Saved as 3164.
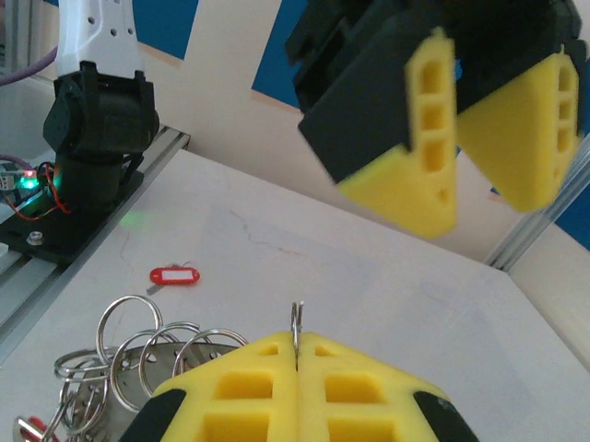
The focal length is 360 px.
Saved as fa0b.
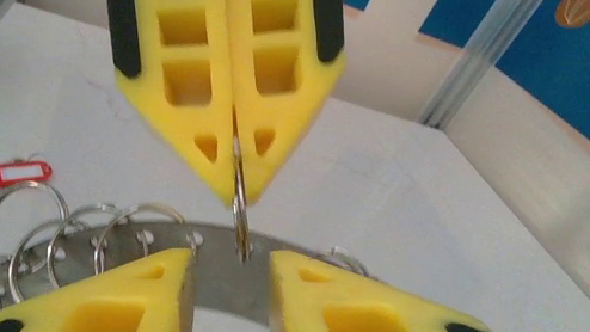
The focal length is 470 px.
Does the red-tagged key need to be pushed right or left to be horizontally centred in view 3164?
right

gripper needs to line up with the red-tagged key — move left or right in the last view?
left

